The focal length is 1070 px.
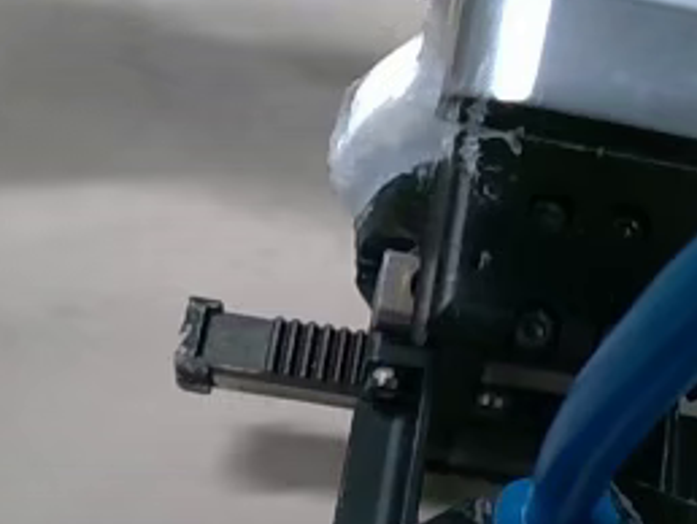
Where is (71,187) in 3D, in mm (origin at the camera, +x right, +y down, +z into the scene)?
(-51, -13, 206)

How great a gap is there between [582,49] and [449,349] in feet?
0.130

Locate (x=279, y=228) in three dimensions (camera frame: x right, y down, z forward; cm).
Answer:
(-1.2, -0.6, 20.0)

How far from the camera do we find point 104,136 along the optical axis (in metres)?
0.218

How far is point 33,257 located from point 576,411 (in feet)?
0.465

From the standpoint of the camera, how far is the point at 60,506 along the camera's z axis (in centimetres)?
15.2

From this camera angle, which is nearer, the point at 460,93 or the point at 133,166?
the point at 460,93

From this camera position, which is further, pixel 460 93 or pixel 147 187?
pixel 147 187

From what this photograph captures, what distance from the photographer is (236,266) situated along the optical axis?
191 millimetres

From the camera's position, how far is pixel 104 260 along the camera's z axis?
0.191m

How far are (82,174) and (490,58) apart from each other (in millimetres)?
133

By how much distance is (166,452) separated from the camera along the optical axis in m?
0.159

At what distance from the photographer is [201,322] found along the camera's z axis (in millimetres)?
147

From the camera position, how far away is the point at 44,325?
179 mm

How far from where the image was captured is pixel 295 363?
0.145 m

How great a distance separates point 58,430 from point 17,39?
0.109 meters

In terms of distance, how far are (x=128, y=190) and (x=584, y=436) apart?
0.496ft

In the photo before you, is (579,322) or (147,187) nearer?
(579,322)

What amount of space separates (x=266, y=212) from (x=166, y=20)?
0.218 ft

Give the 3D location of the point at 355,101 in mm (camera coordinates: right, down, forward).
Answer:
(1, -20, 141)

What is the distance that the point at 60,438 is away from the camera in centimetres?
16.1
